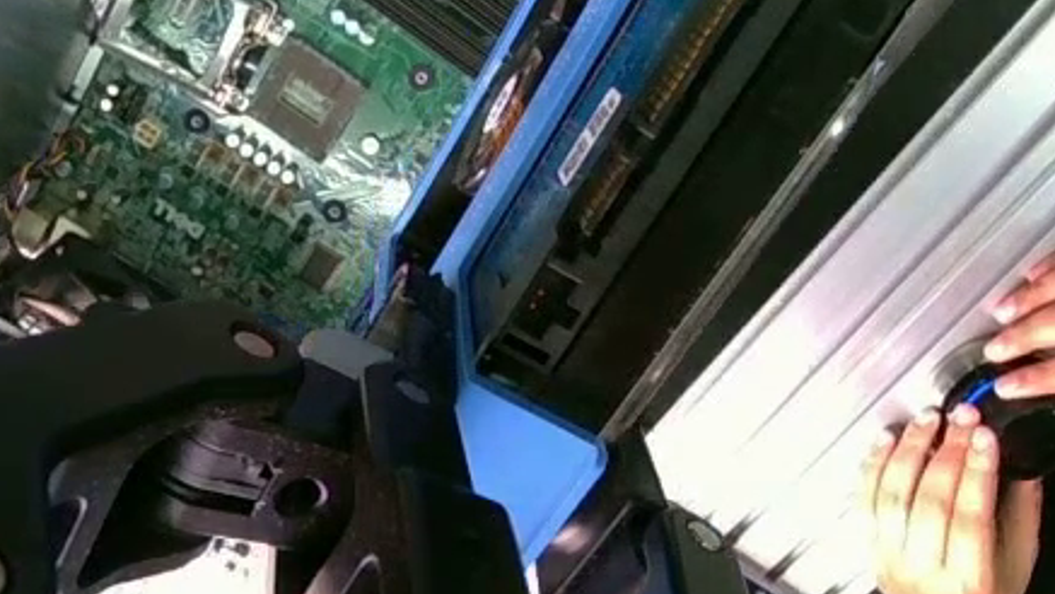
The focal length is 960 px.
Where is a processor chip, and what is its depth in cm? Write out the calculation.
Position in the image: (310, 97)
Opposite edges: (266, 72), (347, 126)
Span in the image = √((347 - 266)² + (126 - 72)²) = 97 px
Actual span ≈ 4.2 cm
Depth = focal length × actual span / span in the image = 960 × 4.2 / 97 = 41.6 cm
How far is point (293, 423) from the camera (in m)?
0.108
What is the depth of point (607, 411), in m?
0.143
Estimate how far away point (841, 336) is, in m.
0.504
